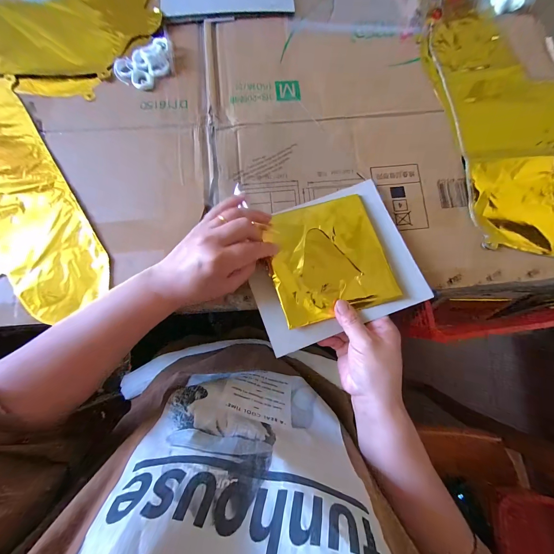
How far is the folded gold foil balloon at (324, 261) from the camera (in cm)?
29.5
